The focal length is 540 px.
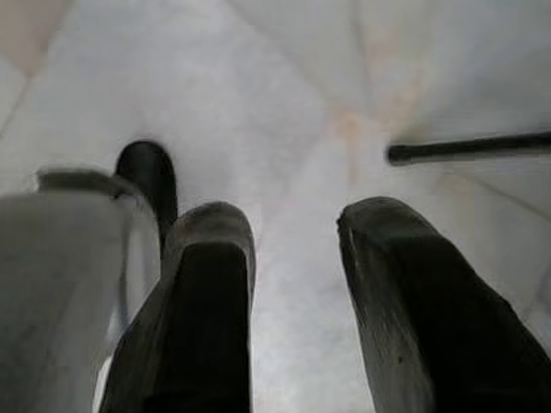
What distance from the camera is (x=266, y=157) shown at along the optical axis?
0.641 metres

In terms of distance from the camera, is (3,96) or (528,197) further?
(528,197)

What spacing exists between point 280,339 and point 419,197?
241 millimetres

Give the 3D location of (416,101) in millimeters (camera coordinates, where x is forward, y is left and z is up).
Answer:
(650, -165, 125)

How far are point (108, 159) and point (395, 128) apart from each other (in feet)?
1.122

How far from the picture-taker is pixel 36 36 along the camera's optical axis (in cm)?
58.4

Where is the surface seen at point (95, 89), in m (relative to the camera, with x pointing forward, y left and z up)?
(0.602, 0.210, 0.136)

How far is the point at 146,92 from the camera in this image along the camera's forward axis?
60.9 cm

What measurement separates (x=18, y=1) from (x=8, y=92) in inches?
4.13

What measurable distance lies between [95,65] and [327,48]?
0.271m

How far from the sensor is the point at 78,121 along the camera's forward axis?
23.84 inches

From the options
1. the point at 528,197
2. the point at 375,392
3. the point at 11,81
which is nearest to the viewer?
the point at 375,392

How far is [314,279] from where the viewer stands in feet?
2.211

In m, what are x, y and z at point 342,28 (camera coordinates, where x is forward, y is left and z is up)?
(0.626, -0.077, 0.208)

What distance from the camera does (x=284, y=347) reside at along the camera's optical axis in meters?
0.682

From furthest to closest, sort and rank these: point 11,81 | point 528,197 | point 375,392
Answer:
point 528,197 > point 11,81 > point 375,392

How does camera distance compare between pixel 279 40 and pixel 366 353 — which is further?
pixel 279 40

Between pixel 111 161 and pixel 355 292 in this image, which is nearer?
pixel 355 292

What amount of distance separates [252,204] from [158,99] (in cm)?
16.8

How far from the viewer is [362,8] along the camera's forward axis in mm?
625

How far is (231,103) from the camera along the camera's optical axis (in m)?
0.624

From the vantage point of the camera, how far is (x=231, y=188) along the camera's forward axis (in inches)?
25.25

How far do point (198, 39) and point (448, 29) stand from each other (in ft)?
0.965
